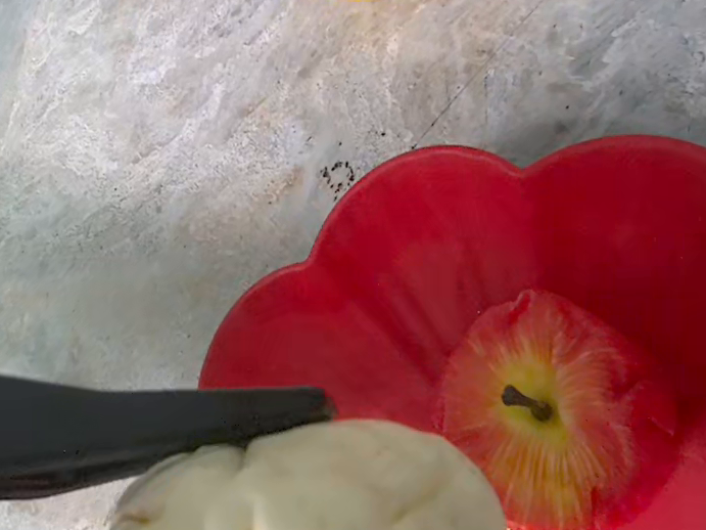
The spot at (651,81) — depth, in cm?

27.4 centimeters

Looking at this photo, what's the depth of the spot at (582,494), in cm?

18.6 centimeters

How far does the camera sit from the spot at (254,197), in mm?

366 millimeters

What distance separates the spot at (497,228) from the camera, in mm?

252 millimeters

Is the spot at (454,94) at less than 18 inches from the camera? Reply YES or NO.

YES

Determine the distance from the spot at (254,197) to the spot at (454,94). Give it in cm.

11.6 centimeters

